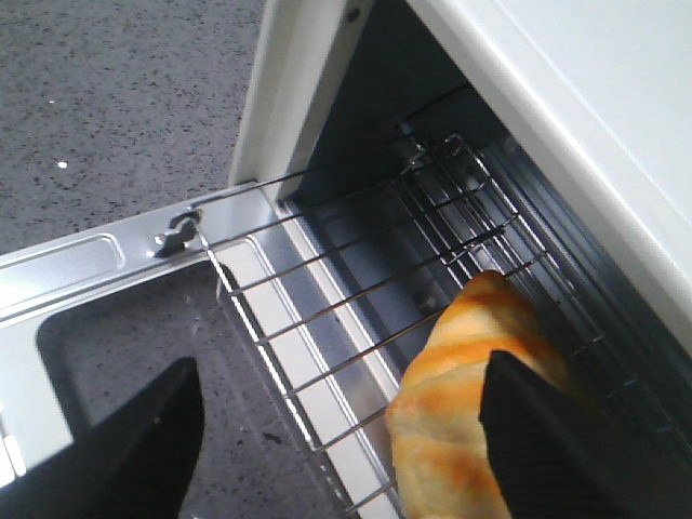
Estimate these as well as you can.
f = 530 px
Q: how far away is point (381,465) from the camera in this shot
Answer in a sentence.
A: The camera sees point (381,465) at a depth of 23.4 cm.
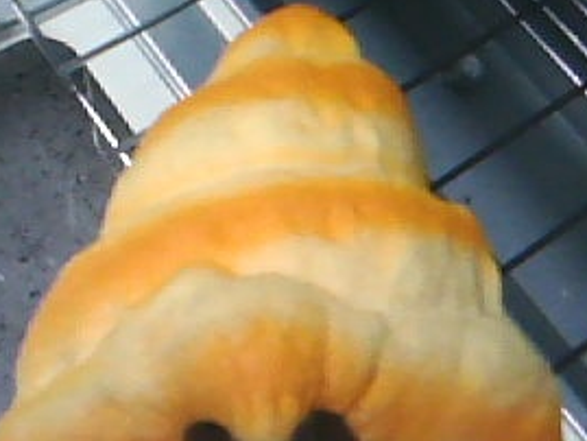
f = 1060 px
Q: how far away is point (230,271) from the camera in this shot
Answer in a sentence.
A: The camera sees point (230,271) at a depth of 12.5 cm.
